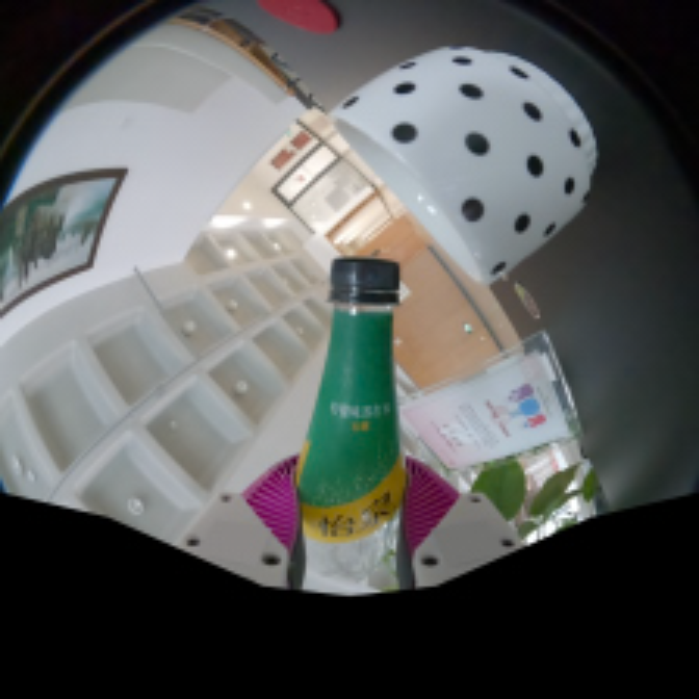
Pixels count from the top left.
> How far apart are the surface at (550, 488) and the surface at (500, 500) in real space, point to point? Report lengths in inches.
approximately 6 in
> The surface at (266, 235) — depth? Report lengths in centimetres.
approximately 666 cm
